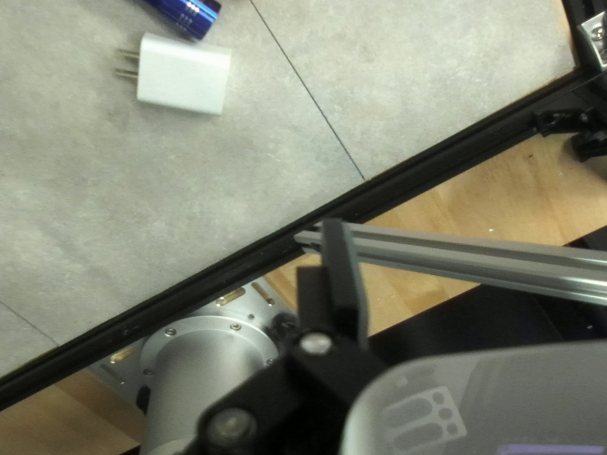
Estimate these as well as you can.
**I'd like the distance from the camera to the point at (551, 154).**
roughly 0.409 metres

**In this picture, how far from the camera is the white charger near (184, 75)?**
roughly 0.326 metres

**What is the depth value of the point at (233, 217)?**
roughly 0.417 metres

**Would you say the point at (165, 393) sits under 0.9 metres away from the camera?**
yes

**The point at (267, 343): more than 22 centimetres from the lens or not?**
yes

